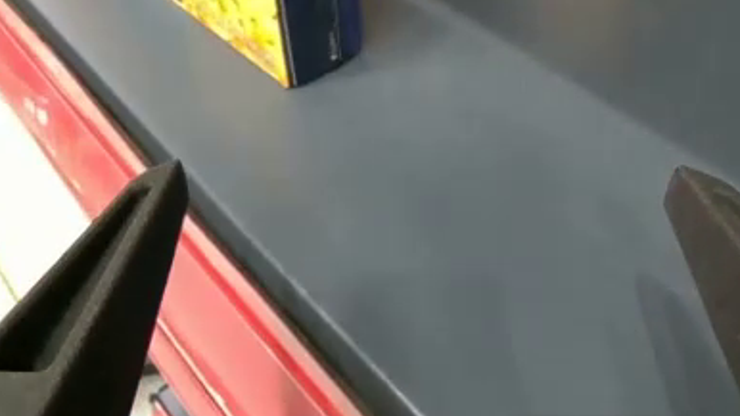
depth separation the grey shelf board at (543, 242) to the point at (570, 4): 98 millimetres
the point at (336, 334) observed depth: 179 millimetres
depth at the point at (579, 229): 201 millimetres
the point at (298, 261) distance from viewpoint: 194 millimetres
